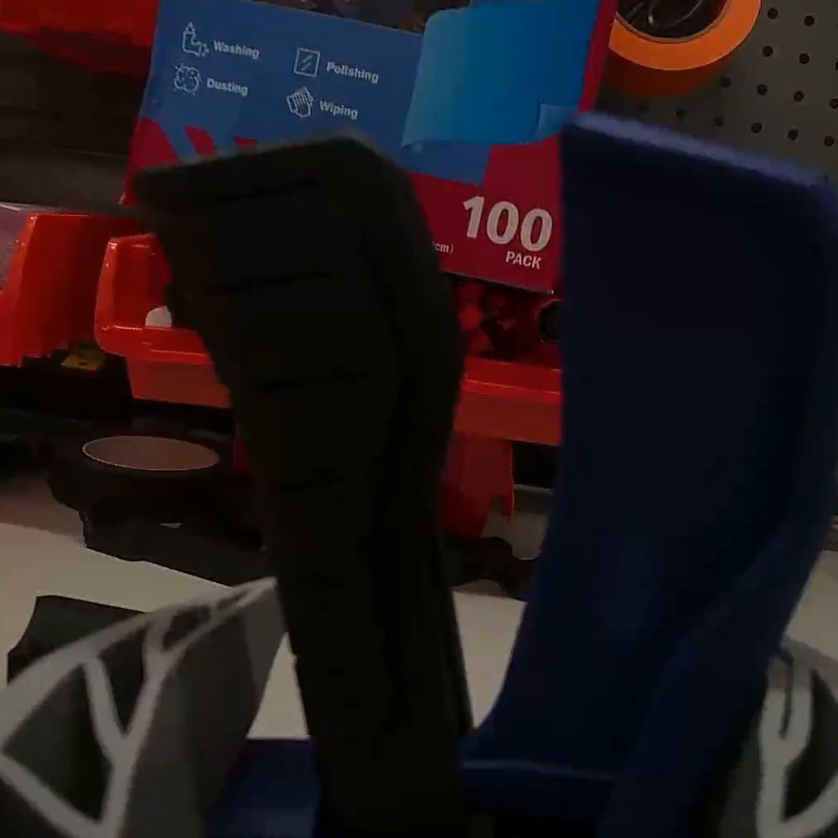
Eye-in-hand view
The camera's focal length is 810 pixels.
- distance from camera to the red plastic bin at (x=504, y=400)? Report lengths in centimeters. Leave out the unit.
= 34.8
